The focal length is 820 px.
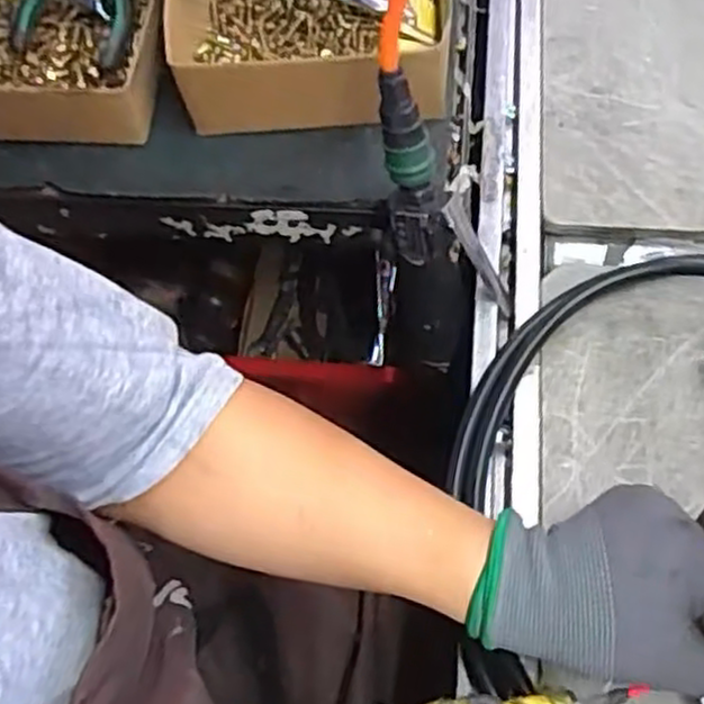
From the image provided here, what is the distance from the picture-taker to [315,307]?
88.9cm

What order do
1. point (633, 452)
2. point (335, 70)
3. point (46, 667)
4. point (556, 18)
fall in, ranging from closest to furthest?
1. point (46, 667)
2. point (633, 452)
3. point (335, 70)
4. point (556, 18)

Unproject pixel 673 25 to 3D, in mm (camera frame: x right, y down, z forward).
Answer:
(247, -250, 597)

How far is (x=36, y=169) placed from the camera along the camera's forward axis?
1.808 ft

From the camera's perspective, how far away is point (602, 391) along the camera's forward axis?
0.455 meters

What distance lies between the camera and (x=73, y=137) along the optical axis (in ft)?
1.812

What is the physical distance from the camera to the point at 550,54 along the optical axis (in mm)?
592

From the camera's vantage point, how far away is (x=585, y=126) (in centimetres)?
55.6

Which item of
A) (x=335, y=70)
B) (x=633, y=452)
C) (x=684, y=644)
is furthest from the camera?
(x=335, y=70)

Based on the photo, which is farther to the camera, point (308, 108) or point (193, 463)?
point (308, 108)

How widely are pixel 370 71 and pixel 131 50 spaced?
15.9 centimetres

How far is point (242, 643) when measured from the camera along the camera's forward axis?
51.6 centimetres

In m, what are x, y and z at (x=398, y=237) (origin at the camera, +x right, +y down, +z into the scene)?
(0.029, -0.065, 0.472)

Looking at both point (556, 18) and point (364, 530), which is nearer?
point (364, 530)

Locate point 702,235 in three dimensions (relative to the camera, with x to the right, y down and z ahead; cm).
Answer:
(22.9, -7.6, 50.2)

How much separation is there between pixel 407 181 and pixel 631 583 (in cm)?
23.9

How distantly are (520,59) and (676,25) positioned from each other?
5.03 inches

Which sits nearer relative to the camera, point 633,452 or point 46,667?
point 46,667

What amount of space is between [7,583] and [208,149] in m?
0.345

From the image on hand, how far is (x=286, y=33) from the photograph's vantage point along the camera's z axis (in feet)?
1.878

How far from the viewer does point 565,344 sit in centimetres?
47.0

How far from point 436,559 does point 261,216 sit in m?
0.265

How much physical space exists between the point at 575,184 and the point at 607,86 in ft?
0.310
